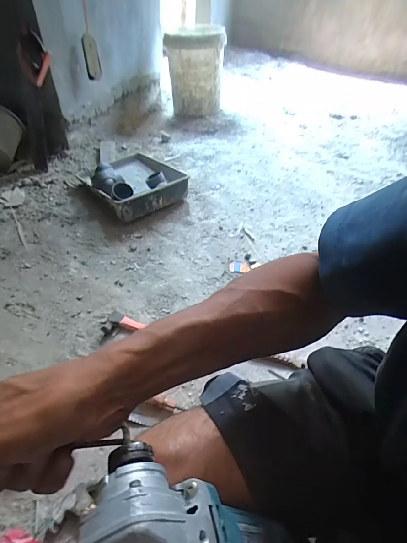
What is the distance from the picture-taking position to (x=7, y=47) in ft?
3.425

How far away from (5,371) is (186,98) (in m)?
1.484

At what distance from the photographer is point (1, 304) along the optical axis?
748 mm

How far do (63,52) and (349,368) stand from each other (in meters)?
1.329

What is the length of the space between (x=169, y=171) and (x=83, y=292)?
52.7 centimetres

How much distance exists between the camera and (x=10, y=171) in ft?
3.819

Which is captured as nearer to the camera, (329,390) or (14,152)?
(329,390)

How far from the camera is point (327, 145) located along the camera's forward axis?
156.5 cm

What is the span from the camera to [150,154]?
1.270m

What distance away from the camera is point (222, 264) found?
2.919 feet

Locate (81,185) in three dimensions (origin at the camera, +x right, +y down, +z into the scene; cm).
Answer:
(-43.4, -30.5, 109.4)

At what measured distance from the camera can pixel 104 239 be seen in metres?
0.917

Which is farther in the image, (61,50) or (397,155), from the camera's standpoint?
(397,155)

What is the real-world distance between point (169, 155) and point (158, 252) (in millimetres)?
571

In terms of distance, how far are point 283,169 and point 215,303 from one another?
1146 mm

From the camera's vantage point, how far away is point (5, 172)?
3.804ft

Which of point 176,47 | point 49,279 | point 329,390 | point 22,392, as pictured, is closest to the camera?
point 22,392

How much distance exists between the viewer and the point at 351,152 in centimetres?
151.4

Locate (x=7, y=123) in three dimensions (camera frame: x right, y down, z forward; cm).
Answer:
(-73.3, -55.4, 115.1)

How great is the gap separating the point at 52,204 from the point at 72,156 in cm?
32.2

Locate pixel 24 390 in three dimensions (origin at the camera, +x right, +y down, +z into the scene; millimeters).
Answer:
(-106, 70, 182)

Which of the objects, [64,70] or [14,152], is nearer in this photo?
[64,70]

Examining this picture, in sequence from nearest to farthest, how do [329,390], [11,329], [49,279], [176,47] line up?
[329,390]
[11,329]
[49,279]
[176,47]
